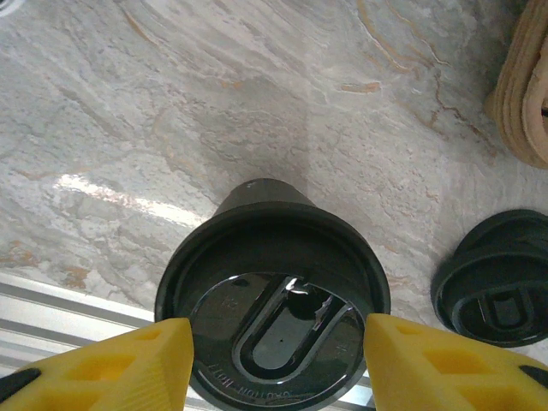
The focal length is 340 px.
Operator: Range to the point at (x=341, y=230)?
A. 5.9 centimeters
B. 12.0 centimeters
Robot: B
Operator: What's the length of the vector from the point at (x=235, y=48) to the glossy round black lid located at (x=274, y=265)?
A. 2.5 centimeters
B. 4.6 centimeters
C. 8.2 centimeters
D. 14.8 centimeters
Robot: D
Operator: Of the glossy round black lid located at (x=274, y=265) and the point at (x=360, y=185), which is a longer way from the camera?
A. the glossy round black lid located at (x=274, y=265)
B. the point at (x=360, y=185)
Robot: B
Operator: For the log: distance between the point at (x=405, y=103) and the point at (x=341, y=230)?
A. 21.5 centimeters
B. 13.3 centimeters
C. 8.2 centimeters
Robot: B
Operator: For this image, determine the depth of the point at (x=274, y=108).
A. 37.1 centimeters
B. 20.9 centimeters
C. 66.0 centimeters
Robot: B
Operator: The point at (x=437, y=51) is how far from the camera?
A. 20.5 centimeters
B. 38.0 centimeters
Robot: A
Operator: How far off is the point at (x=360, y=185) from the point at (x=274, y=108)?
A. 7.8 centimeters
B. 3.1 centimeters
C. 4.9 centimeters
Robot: A
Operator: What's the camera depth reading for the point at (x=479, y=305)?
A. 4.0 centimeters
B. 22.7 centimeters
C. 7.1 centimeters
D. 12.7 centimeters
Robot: B
